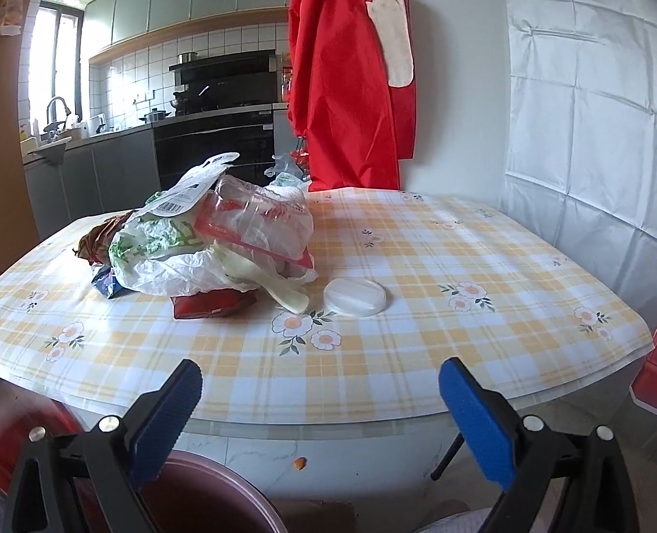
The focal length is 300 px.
* **camera-to-round white lid seen at (356,296) distance:** 30.7cm
* **camera-to-red garment seen at (348,82) distance:** 57.1cm
* **camera-to-spot at (452,394) distance:** 9.4cm
* **camera-to-spot at (522,199) distance:** 67.3cm
